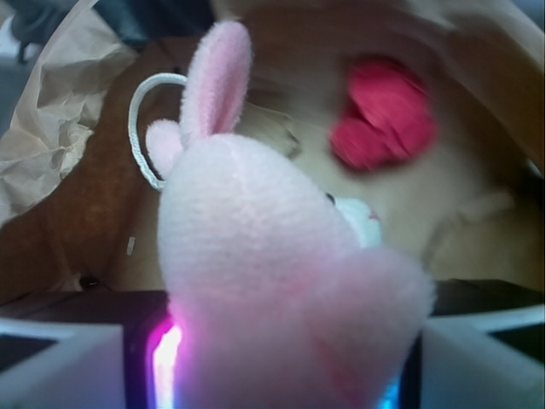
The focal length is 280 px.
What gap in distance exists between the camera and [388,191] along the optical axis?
180 millimetres

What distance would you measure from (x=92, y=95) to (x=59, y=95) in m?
0.01

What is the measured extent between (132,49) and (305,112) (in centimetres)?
12.4

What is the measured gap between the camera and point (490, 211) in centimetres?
16.7

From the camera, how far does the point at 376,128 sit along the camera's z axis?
142 mm

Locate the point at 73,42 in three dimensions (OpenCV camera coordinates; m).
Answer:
(-0.060, -0.054, 0.085)

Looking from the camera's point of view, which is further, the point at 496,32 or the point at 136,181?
the point at 136,181

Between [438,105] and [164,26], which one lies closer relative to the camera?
[164,26]

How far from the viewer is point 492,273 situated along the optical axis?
165mm

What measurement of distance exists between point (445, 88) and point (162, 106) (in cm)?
16.9

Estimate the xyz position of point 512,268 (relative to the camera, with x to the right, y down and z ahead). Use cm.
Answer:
(15.6, 3.7, 15.9)

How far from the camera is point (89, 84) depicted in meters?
0.10

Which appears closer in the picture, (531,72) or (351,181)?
(531,72)

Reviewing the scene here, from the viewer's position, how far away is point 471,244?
16.9 centimetres

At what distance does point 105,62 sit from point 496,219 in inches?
8.71

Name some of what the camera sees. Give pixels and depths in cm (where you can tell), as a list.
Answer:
- red cloth ball [384,115]: 13.9 cm
- pink bunny [265,282]

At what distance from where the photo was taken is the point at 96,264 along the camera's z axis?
18.7 cm

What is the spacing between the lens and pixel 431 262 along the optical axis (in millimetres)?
172
